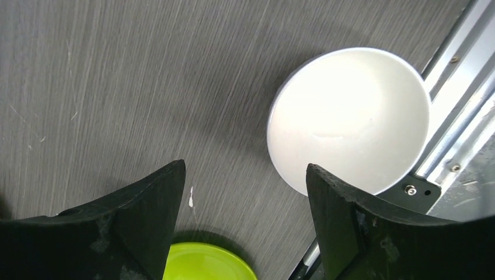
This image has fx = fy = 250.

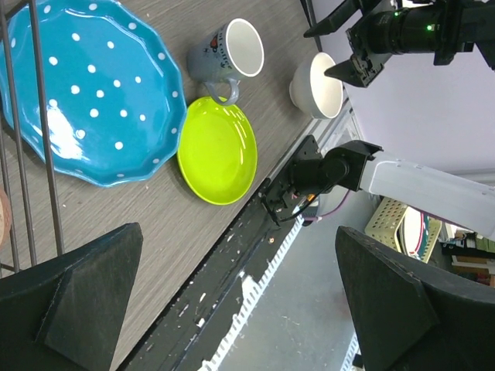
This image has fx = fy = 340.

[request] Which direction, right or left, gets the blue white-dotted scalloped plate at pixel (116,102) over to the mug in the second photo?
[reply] Right
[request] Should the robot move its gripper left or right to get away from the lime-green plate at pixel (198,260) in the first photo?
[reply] Right
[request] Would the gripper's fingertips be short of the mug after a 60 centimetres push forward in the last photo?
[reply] No
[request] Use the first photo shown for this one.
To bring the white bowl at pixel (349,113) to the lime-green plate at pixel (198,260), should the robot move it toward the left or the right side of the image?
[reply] Left
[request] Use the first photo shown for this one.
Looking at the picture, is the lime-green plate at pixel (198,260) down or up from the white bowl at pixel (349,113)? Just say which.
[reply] Down
